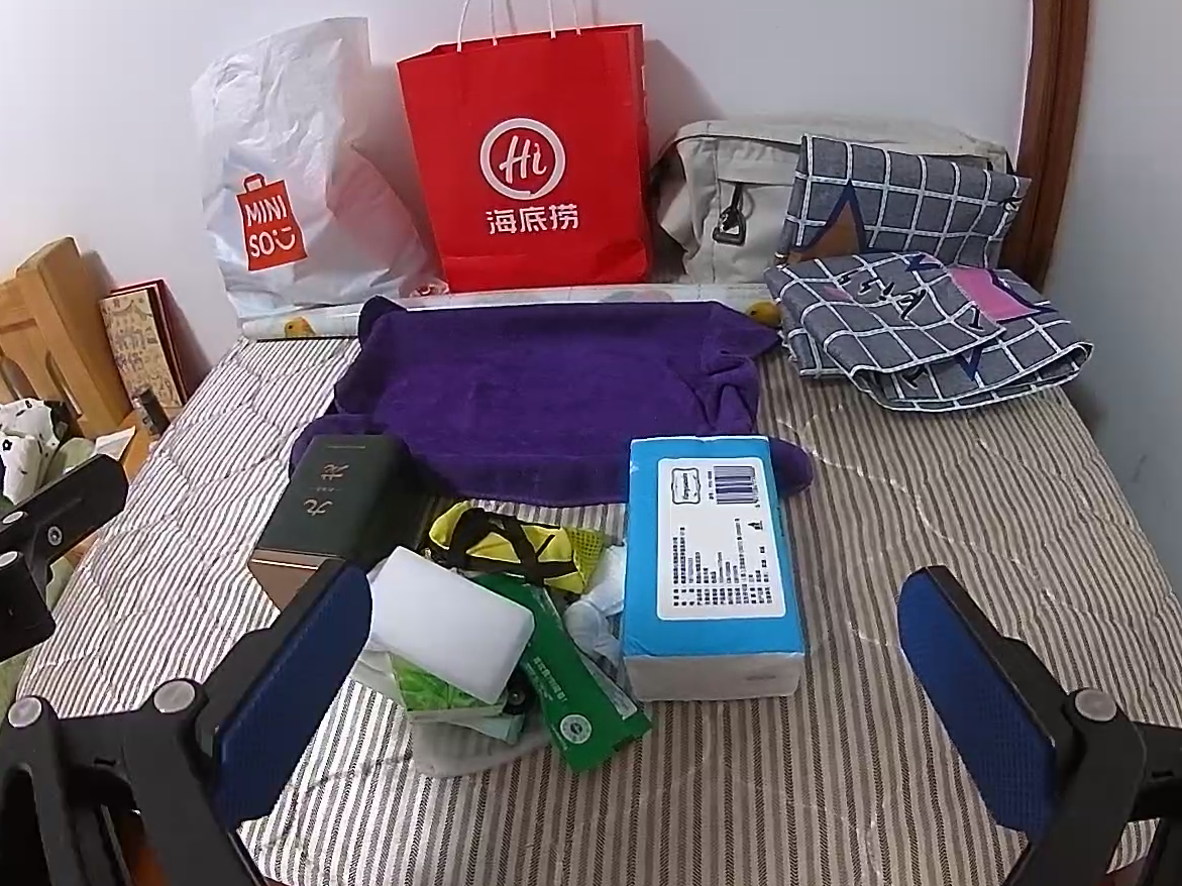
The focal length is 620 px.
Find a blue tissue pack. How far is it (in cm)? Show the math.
Location: (710, 592)
Edges: (626, 569), (790, 566)
Span in the image = sqrt((790 - 626)**2 + (569 - 566)**2) = 164 px
Physical span ~ 8.7 cm
Depth = focal length * physical span / span in the image = 620 * 8.7 / 164 = 32.9 cm
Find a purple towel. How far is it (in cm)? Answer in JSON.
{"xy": [530, 401], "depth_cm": 52.1}
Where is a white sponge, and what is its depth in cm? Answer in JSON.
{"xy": [440, 620], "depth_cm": 27.5}
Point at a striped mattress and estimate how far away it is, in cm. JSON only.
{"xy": [816, 820], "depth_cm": 25.0}
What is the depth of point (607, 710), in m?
0.296
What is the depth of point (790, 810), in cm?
25.7
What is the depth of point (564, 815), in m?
0.261
